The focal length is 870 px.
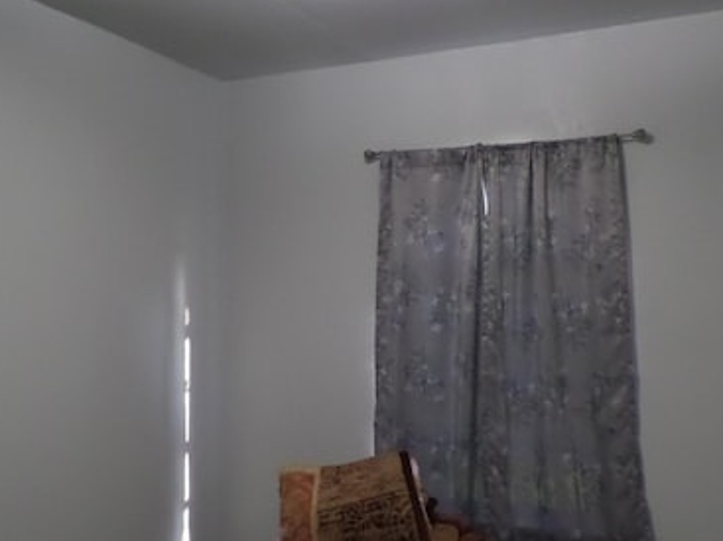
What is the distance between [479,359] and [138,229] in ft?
4.91

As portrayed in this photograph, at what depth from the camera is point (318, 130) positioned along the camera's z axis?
3.95 m

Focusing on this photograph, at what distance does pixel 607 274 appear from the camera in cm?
331

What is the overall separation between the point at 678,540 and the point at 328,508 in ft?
4.33

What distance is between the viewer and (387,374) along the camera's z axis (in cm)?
364

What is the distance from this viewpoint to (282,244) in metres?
3.98

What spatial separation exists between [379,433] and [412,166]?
1.14m

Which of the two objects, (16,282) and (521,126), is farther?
(521,126)

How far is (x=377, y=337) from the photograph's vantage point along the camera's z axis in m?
3.67

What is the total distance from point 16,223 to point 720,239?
2.52 m

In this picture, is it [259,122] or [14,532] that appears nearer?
[14,532]

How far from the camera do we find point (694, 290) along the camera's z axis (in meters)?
3.23

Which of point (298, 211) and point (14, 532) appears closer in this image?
point (14, 532)

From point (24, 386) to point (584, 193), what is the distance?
2182 millimetres

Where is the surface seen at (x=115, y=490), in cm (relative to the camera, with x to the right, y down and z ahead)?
(-98, 88, 340)

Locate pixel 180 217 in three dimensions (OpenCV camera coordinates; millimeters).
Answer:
(-803, -233, 3847)

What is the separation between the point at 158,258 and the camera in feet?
12.1

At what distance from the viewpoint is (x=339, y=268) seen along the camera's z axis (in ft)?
12.6

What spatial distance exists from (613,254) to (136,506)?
7.08ft

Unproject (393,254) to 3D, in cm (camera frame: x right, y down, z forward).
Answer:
(13, -6, 367)

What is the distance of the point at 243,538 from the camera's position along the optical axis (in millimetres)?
3976
